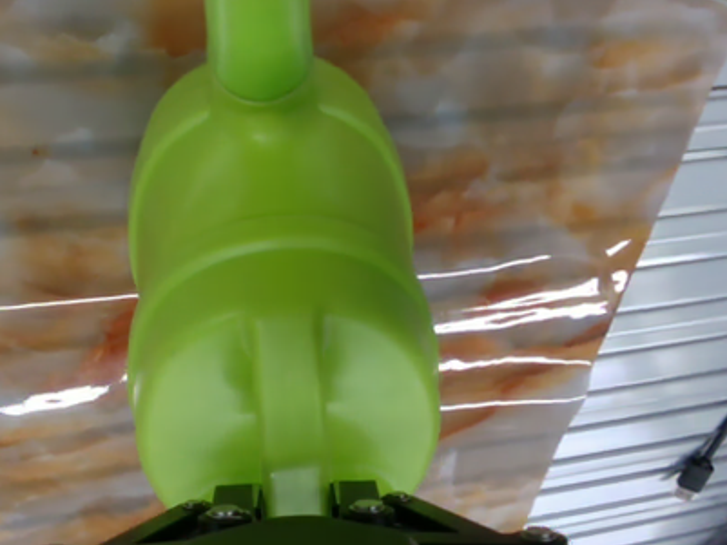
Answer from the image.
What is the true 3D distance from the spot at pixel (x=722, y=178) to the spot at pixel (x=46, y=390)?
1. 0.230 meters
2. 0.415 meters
2

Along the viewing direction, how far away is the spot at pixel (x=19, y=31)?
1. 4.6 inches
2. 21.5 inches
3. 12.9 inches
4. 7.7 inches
3

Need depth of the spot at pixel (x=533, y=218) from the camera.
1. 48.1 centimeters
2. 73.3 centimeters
1

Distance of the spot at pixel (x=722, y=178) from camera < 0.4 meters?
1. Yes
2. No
2

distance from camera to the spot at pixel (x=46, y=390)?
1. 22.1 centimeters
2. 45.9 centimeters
2

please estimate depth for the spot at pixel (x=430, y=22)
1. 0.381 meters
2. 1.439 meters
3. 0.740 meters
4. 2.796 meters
1

